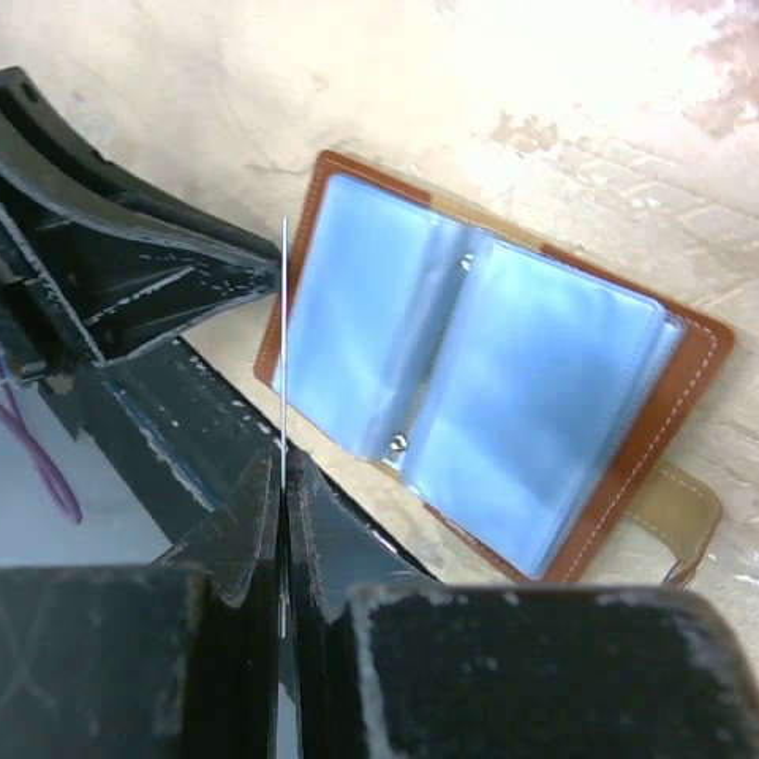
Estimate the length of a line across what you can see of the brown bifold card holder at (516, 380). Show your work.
Real span: about 16.0 cm
Edges: (290, 296), (715, 496)
Apparent span = sqrt((715 - 290)^2 + (496 - 296)^2) = 470 px
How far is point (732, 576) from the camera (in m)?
0.167
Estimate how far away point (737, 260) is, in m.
0.156
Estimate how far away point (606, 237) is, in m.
0.177
